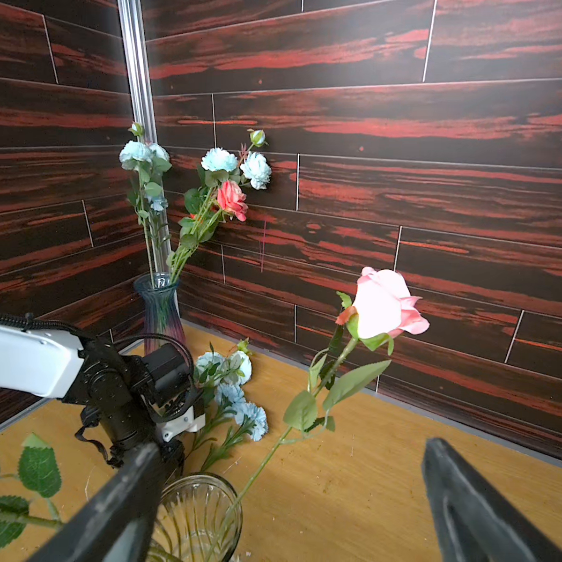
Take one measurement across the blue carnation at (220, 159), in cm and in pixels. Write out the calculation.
Physical size ≈ 7.1 cm
Opposite edges: (202, 158), (237, 160)
Apparent size = √((237 - 202)² + (160 - 158)²) = 35 px
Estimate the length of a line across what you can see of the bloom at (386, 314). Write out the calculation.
Physical size ≈ 4.7 cm
Opposite edges: (376, 335), (404, 281)
Apparent size = √((404 - 376)² + (335 - 281)²) = 61 px
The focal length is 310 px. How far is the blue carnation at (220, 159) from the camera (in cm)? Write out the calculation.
Depth = focal length · physical size / apparent size = 310 · 7.1 / 35 = 62.9 cm
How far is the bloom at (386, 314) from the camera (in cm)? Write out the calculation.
Depth = focal length · physical size / apparent size = 310 · 4.7 / 61 = 23.9 cm
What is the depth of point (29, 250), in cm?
68.2
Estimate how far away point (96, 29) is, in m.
0.711
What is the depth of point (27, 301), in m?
0.700
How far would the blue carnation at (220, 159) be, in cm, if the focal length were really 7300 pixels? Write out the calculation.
Depth = focal length · physical size / apparent size = 7300 · 7.1 / 35 = 1480.9 cm
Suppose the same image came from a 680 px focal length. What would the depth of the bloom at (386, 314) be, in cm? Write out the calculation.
Depth = focal length · physical size / apparent size = 680 · 4.7 / 61 = 52.4 cm
